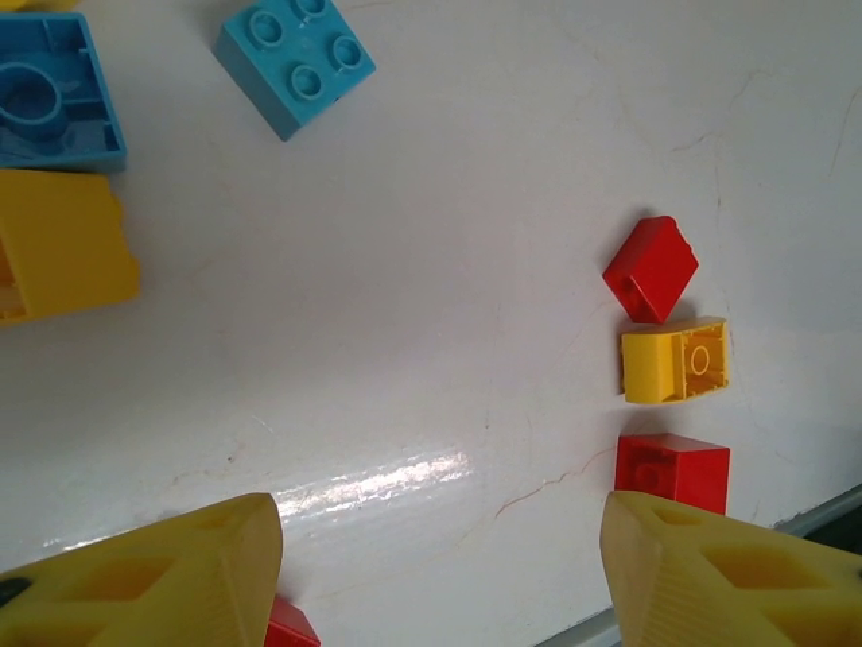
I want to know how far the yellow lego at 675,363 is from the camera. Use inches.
9.2 in.
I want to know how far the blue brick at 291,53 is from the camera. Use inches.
5.7 in.
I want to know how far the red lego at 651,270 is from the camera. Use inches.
9.1 in.
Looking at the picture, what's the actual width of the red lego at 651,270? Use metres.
0.035 m.
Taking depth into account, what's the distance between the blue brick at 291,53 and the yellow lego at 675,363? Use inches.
7.6 in.
